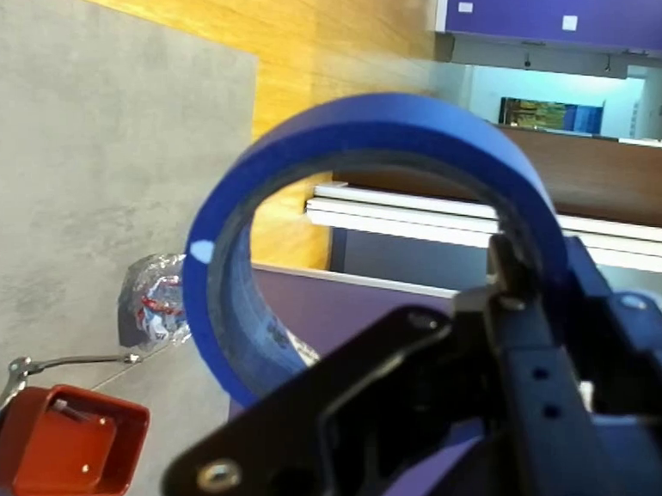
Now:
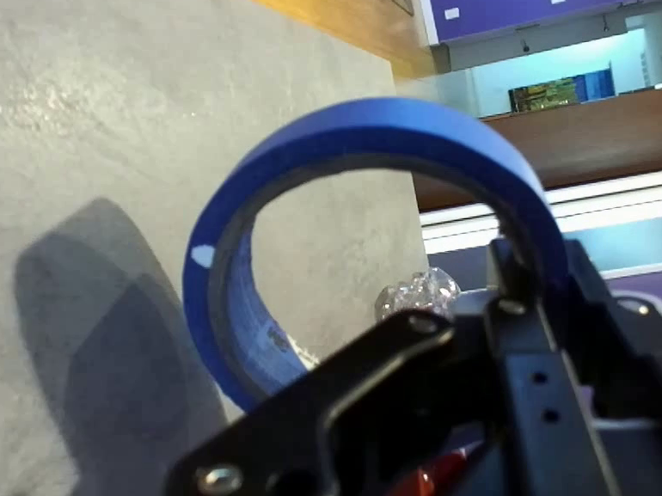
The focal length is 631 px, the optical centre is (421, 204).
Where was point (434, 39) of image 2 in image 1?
[441, 27]
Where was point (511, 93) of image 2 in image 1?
[504, 101]
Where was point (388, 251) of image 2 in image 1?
[174, 223]
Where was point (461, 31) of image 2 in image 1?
[469, 27]
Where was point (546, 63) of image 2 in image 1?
[544, 83]
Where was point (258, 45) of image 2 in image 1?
[35, 26]
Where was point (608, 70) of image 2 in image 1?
[600, 109]
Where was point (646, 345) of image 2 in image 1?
on the gripper
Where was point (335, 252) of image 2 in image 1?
[84, 213]
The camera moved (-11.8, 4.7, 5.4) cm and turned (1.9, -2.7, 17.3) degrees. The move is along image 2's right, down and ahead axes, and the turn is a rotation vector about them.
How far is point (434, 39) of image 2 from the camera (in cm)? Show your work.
In image 1: (441, 27)
Lens distortion: small
With the camera's turn undone = (441, 27) rotated by (-1.9, 2.7, -17.3) degrees = (420, 47)
Parallax in x = 420 - 434 = -14 px
Pixels from centre = 420 - 421 = -1 px
Depth = (focal length · move right - pixels from centre · move ahead) / parallax = (631 · (-11.8) - (-1) · 5.4) / (-14) = (-7445.8 - (-5.4)) / (-14) = -7440.4 / (-14) = 531.5 cm
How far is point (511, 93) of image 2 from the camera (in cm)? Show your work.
In image 1: (504, 101)
Lens distortion: small
With the camera's turn undone = (504, 101) rotated by (-1.9, 2.7, -17.3) degrees = (502, 97)
Parallax in x = 502 - 511 = -9 px, too small to triangulate
Estimated depth ≈ 589.4 cm
